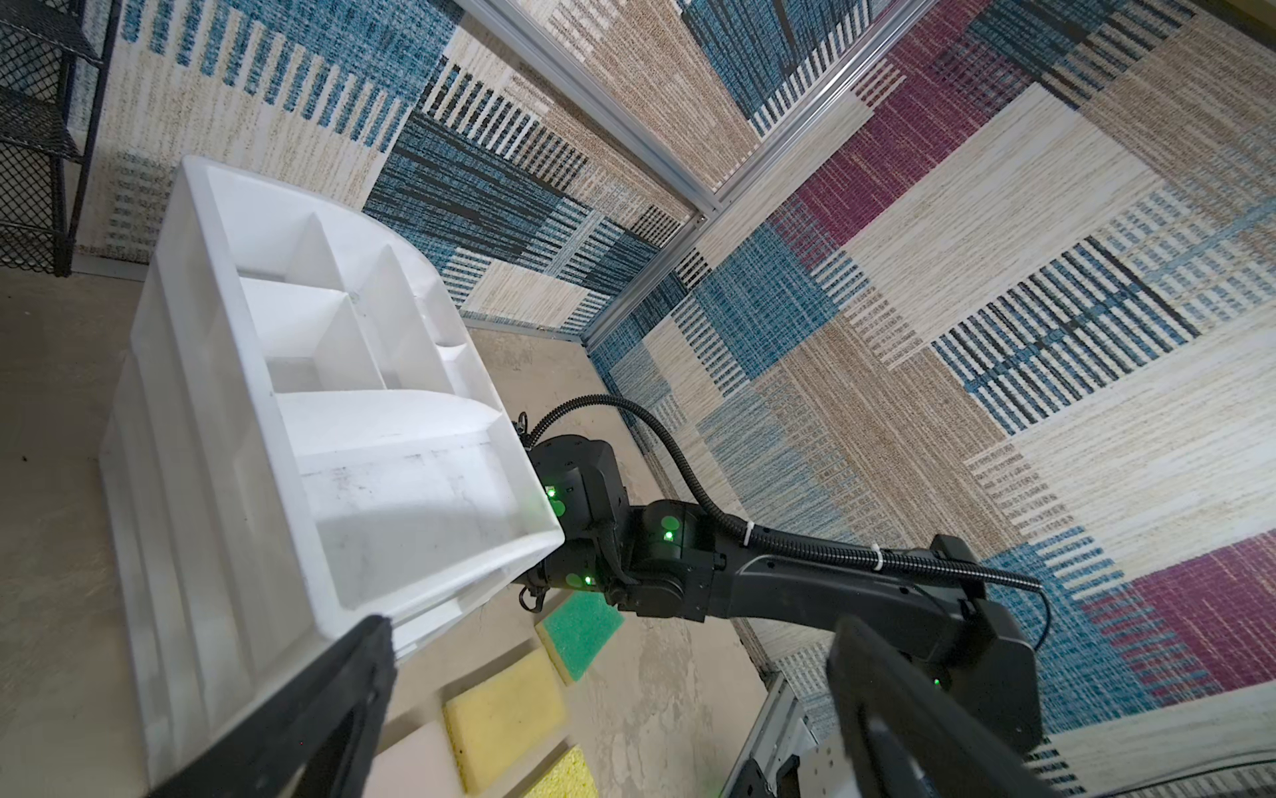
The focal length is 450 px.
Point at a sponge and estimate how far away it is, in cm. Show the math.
Pixel: (582, 624)
Edges: (555, 609), (597, 653)
Size in the image = sqrt((597 - 555)^2 + (653 - 609)^2) = 61 px
Actual size ≈ 7.2 cm
Depth = focal length * actual size / size in the image = 450 * 7.2 / 61 = 53.1 cm
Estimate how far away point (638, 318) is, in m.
0.98
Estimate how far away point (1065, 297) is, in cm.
60.5
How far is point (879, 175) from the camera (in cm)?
72.3
